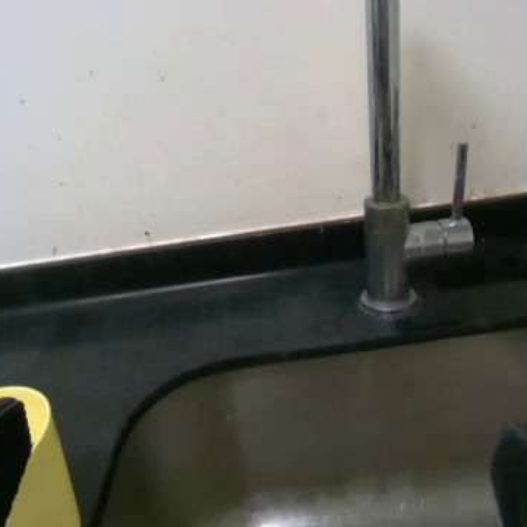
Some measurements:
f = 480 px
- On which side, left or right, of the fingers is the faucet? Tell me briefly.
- Right for the faucet.
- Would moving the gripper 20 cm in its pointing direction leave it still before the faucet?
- Yes.
